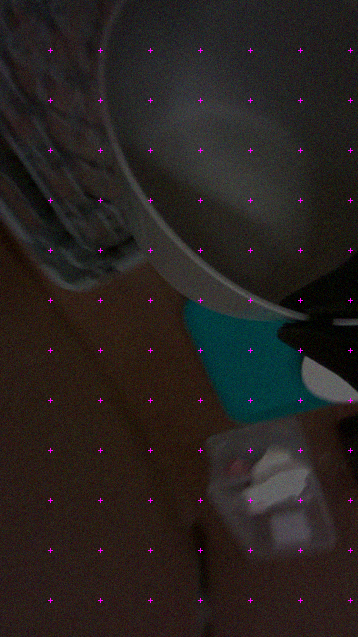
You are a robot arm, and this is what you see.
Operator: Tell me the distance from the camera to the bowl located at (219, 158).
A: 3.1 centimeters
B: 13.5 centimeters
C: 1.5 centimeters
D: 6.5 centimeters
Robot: B: 13.5 centimeters
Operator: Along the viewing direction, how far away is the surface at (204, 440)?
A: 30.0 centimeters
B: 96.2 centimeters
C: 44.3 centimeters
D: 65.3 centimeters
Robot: D: 65.3 centimeters
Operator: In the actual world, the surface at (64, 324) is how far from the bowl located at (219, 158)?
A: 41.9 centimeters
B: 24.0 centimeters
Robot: A: 41.9 centimeters
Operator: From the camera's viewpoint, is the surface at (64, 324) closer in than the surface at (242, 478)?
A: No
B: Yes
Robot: B: Yes
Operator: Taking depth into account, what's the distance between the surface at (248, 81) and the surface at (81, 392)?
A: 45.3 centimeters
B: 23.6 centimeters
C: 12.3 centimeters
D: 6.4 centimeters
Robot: A: 45.3 centimeters
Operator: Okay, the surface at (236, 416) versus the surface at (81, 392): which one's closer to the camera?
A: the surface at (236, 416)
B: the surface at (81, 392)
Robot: B: the surface at (81, 392)
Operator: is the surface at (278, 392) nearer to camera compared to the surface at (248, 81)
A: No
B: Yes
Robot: A: No
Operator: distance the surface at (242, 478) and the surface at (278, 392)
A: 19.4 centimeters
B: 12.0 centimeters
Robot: A: 19.4 centimeters
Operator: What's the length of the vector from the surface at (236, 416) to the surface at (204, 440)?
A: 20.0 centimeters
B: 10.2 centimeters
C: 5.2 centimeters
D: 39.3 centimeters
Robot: B: 10.2 centimeters
